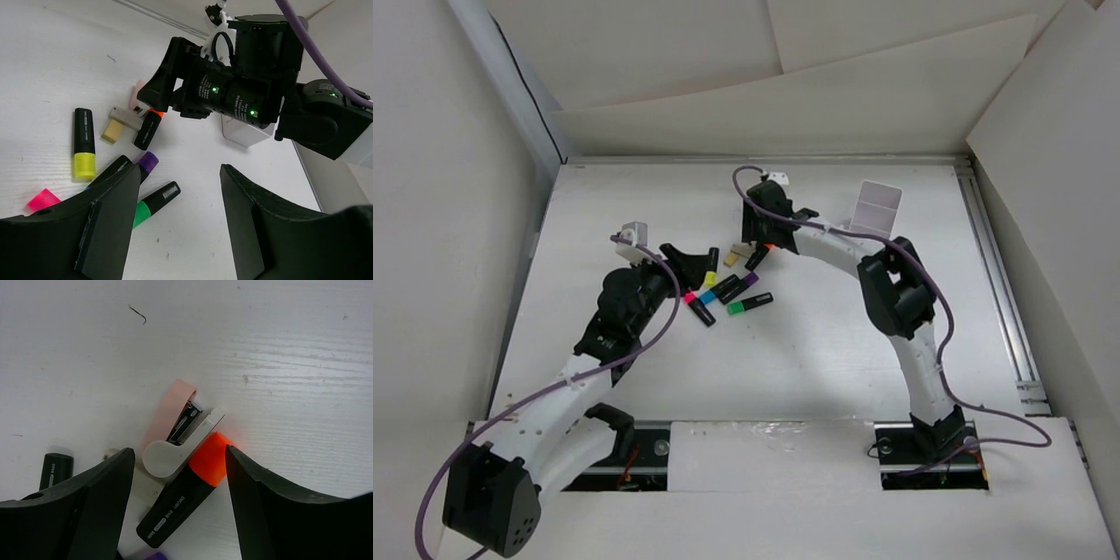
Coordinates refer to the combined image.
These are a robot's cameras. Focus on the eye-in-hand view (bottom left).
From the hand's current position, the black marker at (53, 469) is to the left.
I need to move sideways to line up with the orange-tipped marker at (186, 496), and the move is 0.5 cm right.
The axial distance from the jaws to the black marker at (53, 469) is 1.0 cm.
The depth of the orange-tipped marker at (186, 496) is 16.8 cm.
